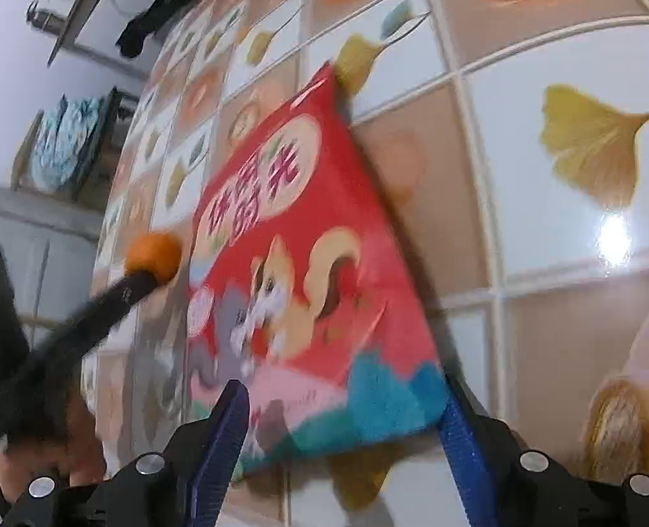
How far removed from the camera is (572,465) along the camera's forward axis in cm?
8.5

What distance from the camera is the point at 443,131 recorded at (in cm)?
14.8

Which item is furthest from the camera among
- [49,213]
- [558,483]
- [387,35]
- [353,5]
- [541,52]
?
[49,213]

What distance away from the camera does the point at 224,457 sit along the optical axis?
8.9 centimetres

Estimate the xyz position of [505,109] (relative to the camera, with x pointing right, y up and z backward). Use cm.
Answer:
(6.7, 5.9, -12.9)

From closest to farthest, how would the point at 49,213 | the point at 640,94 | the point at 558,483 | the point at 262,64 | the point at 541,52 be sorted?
1. the point at 558,483
2. the point at 640,94
3. the point at 541,52
4. the point at 262,64
5. the point at 49,213

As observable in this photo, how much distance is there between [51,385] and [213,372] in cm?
9.7

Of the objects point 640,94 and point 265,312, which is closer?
point 640,94

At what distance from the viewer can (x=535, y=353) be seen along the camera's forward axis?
0.103 meters

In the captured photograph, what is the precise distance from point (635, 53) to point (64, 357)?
11.24 inches

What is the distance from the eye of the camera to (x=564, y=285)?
0.102 meters

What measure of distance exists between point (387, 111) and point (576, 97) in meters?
0.087

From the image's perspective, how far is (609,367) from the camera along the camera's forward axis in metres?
0.086

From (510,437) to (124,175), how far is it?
51.5 centimetres

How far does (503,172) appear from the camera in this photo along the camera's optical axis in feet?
0.410

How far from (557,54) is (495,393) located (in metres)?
0.127

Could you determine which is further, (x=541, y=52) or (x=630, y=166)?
(x=541, y=52)

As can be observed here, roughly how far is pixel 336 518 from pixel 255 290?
3.93 inches

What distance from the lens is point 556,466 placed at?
6.7 centimetres

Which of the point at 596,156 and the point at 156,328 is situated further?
the point at 156,328

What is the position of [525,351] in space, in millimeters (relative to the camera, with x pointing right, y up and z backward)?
(60, -26, -105)

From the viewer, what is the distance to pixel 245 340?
0.158 metres

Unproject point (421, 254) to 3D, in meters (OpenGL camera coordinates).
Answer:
(0.035, 0.003, -0.141)
